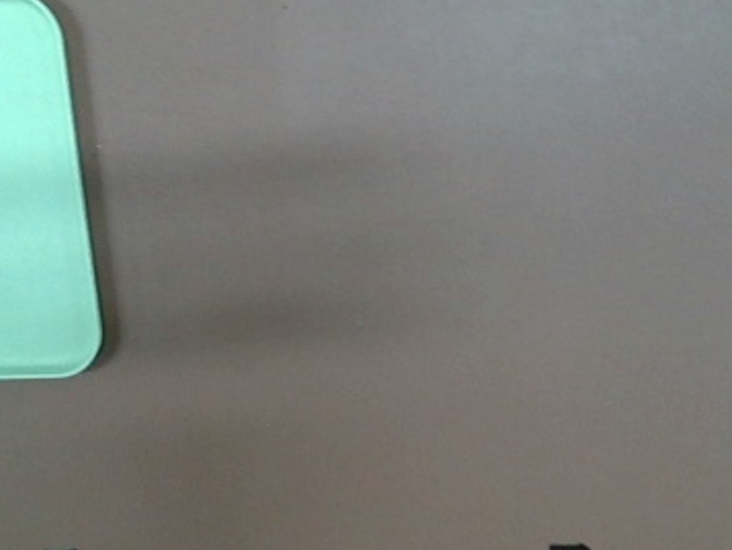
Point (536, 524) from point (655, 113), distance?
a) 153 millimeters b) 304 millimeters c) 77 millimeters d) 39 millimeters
b
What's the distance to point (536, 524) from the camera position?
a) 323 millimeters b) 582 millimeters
b
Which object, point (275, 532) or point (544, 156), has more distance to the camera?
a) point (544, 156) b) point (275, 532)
b
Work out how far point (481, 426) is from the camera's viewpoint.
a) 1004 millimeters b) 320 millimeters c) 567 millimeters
c
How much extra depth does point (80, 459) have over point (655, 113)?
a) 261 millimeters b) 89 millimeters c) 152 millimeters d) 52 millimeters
b
